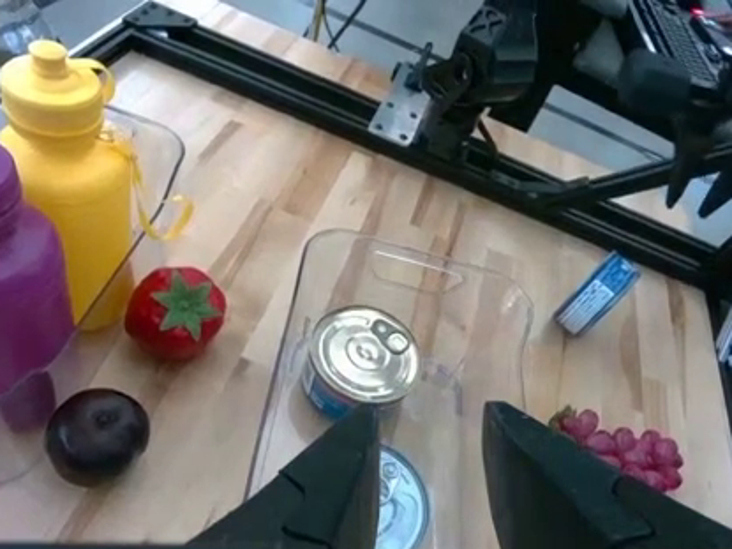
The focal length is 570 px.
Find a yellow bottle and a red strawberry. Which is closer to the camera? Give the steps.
Yellow bottle: pixel (74, 161), depth ≈ 31.5 cm
Red strawberry: pixel (177, 302), depth ≈ 38.4 cm
Compare the depths: 31.5 < 38.4
Answer: yellow bottle
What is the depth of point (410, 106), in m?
0.688
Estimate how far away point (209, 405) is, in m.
0.408
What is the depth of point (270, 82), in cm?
66.1
